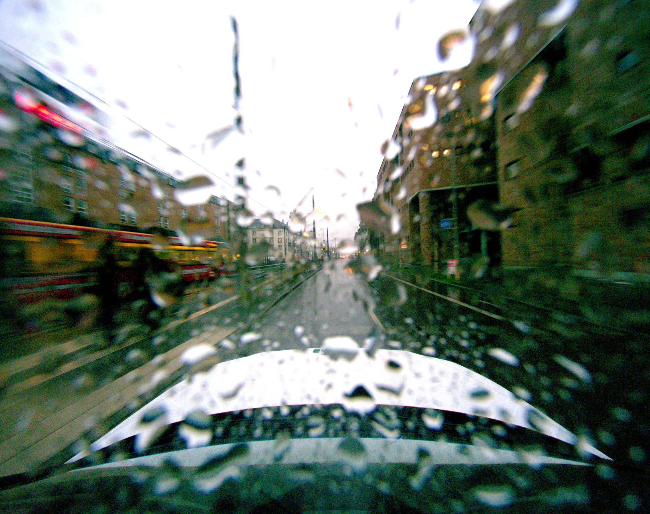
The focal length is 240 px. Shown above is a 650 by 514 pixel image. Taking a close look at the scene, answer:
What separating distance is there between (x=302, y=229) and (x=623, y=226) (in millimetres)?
20377

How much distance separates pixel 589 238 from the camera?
12043 mm

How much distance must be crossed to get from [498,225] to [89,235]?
29.5 meters

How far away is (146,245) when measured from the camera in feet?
15.5

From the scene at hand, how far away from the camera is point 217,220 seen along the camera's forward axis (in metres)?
68.4

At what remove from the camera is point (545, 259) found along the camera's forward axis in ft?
50.2

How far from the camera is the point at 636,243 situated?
10189mm

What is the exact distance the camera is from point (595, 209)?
38.4ft

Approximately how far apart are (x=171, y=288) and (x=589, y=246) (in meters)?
17.6

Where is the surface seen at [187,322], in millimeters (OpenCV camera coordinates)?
(-3490, 1612, 5962)

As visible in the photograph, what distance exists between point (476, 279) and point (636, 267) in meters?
5.89

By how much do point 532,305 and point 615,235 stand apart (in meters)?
8.02

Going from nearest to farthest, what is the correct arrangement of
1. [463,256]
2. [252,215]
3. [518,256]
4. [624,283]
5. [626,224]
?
1. [252,215]
2. [624,283]
3. [626,224]
4. [518,256]
5. [463,256]

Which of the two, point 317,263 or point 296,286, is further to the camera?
point 317,263

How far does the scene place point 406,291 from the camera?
2593 cm

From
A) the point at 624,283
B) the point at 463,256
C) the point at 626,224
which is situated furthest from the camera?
the point at 463,256

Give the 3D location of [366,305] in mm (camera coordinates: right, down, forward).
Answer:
(1161, 1570, 7715)

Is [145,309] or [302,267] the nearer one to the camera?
[145,309]

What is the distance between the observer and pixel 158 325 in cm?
487

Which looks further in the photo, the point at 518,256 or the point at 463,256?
the point at 463,256

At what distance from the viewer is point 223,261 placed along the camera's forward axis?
17.7 meters

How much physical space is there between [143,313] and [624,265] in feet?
57.5

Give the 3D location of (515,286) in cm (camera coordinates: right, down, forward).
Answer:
(838, 137, 1098)
